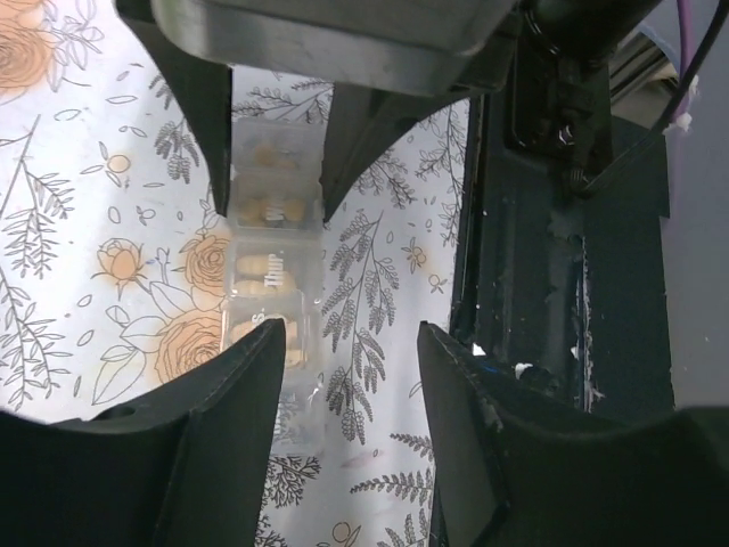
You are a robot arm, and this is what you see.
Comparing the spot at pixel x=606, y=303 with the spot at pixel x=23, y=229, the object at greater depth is the spot at pixel x=606, y=303.
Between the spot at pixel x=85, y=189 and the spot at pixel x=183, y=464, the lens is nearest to the spot at pixel x=183, y=464.
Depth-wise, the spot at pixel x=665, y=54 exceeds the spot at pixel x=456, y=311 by 9.4 cm.
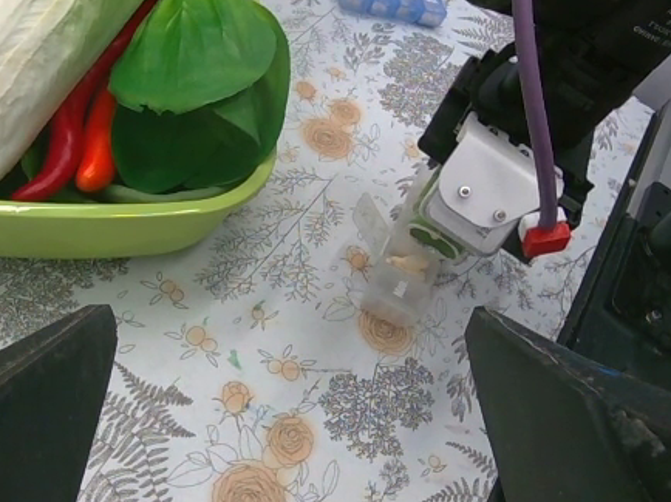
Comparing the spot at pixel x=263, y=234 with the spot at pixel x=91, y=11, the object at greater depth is the spot at pixel x=263, y=234.
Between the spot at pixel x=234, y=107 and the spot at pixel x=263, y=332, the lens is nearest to the spot at pixel x=234, y=107.
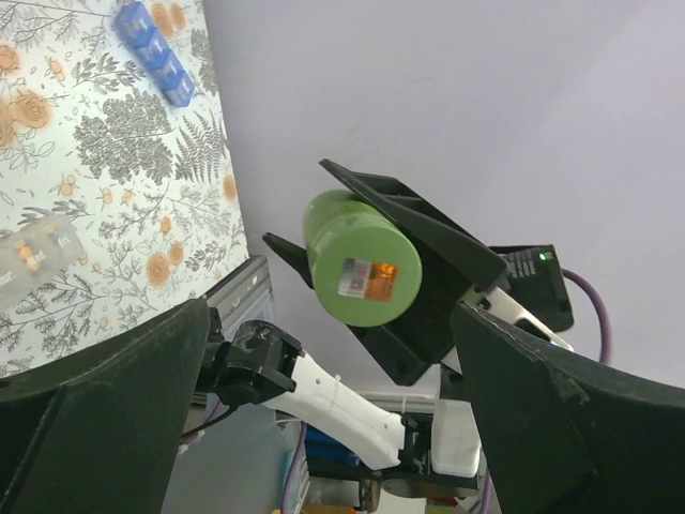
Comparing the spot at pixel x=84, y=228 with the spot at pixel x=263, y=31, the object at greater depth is the spot at pixel x=263, y=31.
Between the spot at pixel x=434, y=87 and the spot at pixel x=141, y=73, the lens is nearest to the spot at pixel x=141, y=73.
